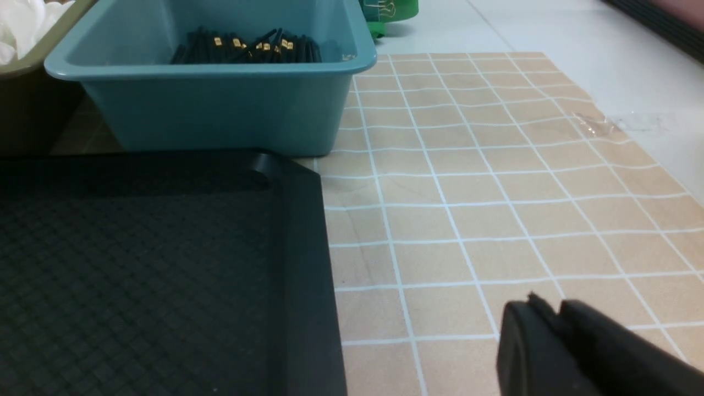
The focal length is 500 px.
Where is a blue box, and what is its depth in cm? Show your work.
Position in the image: (220, 104)
Opposite edges: (57, 78), (351, 78)
Span in the image = 351 − 57 = 294 px
Physical span ≈ 19.9 cm
Depth = focal length × physical span / span in the image = 500 × 19.9 / 294 = 33.8 cm
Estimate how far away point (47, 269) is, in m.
0.313
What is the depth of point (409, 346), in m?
0.285
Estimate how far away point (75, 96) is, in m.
0.465
